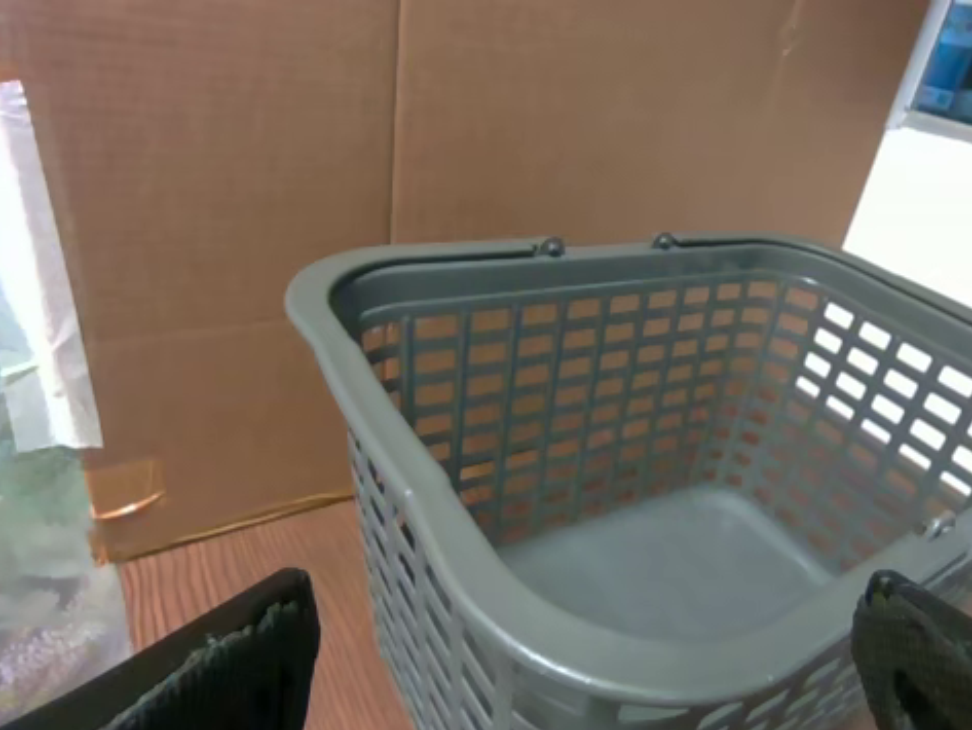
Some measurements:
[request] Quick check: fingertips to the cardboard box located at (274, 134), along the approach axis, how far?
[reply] Approx. 36.1 cm
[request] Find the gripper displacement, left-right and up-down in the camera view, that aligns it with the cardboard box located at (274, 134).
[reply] Left 19.1 cm, up 2.3 cm
